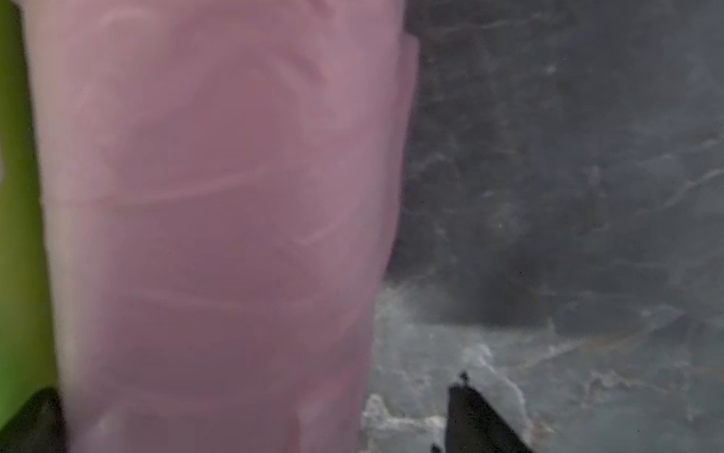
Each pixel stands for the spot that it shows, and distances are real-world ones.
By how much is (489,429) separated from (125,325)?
5.6 cm

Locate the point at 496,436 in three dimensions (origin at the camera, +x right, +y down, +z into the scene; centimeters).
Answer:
(1.8, 2.7, 9.2)

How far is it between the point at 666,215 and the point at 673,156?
0.011 meters

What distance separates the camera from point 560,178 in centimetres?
10.8

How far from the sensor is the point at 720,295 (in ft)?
0.394

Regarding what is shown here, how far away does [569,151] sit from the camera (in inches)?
4.14

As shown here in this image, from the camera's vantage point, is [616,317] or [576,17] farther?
[616,317]

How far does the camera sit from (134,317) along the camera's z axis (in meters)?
0.069

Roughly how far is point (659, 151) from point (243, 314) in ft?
0.255

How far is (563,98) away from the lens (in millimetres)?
100

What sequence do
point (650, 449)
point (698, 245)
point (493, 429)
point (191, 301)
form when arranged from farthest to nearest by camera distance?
point (650, 449) > point (698, 245) > point (493, 429) > point (191, 301)

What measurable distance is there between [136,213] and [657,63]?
3.39 inches

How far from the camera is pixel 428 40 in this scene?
94 mm

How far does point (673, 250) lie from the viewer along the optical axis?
0.379ft

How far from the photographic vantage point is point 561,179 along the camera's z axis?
108 mm

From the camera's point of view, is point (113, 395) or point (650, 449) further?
point (650, 449)

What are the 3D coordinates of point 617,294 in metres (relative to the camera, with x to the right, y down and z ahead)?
(0.046, 0.010, 0.120)

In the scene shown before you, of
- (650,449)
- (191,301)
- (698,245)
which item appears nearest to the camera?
(191,301)

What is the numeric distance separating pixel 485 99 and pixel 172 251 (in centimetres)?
6.1

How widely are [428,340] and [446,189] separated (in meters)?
0.032

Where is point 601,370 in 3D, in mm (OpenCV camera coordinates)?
(45, 25, 128)

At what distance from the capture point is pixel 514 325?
0.402 ft

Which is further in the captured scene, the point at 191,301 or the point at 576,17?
the point at 576,17
